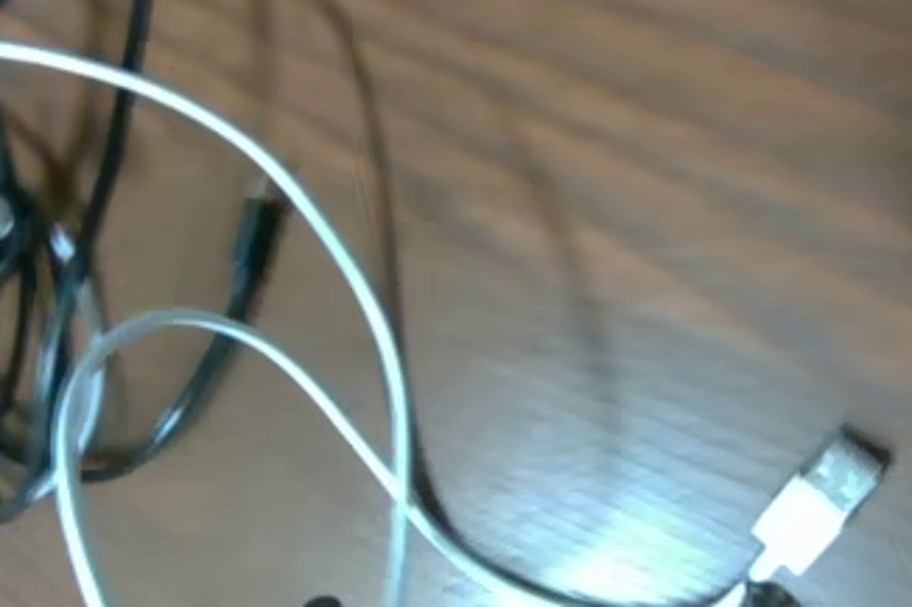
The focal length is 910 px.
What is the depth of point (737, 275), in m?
0.192
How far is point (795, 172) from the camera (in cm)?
18.5
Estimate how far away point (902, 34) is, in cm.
17.5
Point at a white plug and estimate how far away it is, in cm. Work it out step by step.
Pixel: (801, 521)
Endpoints: (755, 581), (866, 441)
Apparent size = sqrt((866 - 755)**2 + (581 - 441)**2) = 179 px
Real size ~ 3.8 cm
Distance = focal length * real size / apparent size = 910 * 3.8 / 179 = 19.3 cm
